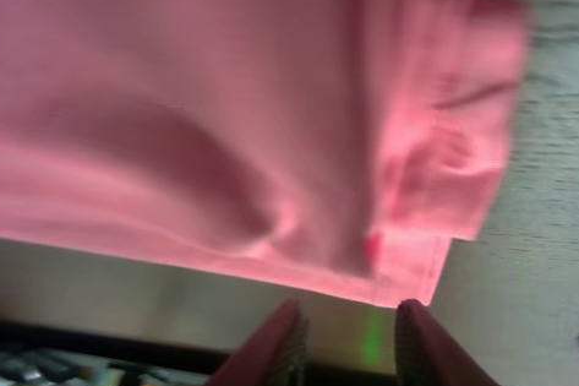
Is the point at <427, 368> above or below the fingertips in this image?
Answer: below
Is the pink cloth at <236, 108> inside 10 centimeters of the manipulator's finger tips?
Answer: yep
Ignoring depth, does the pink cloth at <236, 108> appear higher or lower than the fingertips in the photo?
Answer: higher
